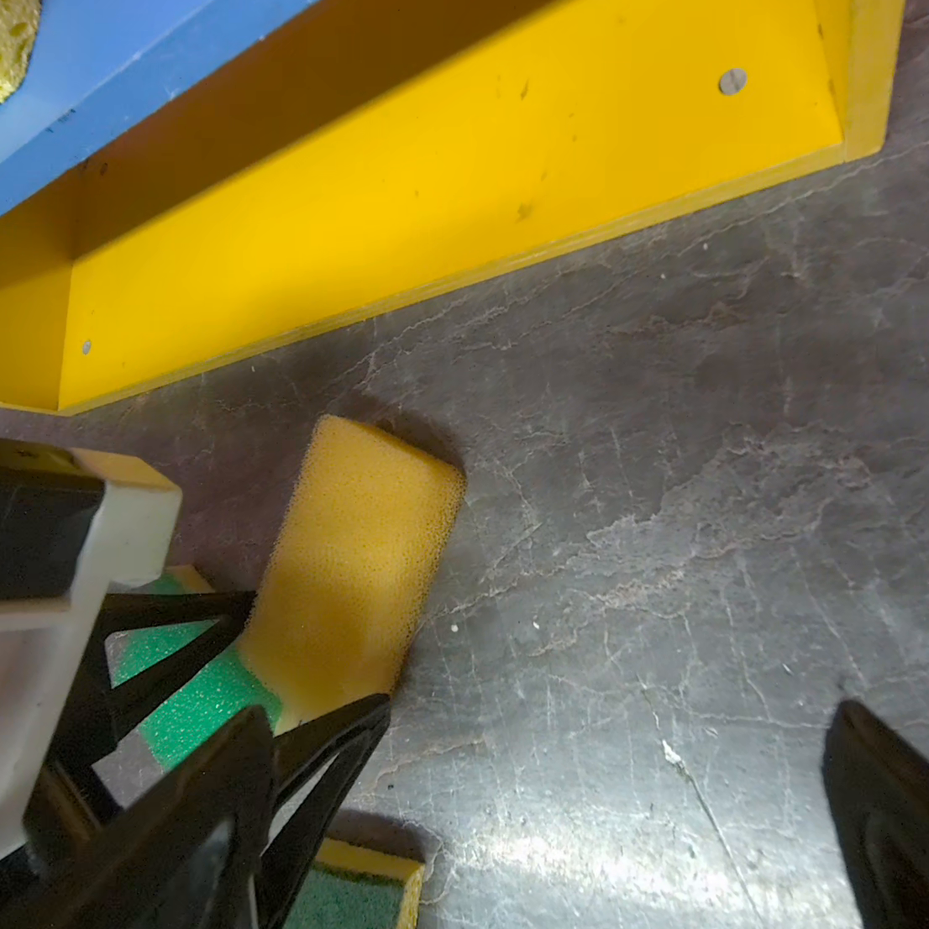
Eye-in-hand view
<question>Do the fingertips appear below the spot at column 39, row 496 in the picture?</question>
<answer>Yes.</answer>
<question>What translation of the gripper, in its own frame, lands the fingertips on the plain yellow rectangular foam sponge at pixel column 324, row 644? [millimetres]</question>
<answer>Left by 91 mm / down by 93 mm / forward by 108 mm.</answer>
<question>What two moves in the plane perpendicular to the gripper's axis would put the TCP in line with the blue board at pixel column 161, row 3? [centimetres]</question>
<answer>Left by 9.0 cm / up by 11.0 cm.</answer>
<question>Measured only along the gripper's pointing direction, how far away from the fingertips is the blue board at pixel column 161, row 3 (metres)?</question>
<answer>Approximately 0.095 m.</answer>
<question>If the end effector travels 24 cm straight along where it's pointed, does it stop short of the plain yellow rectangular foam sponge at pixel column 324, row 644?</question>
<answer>No.</answer>
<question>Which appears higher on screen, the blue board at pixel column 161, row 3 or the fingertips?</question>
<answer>The blue board at pixel column 161, row 3.</answer>
